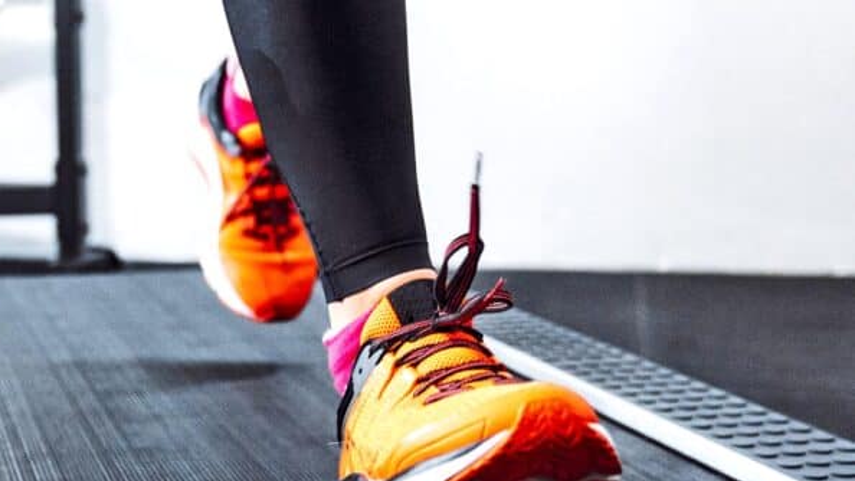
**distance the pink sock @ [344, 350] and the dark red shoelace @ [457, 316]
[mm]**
105 millimeters

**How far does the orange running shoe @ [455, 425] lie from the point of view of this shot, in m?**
1.160 meters

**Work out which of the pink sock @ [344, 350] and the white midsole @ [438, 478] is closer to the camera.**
the white midsole

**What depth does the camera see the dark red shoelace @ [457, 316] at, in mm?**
1261 millimeters

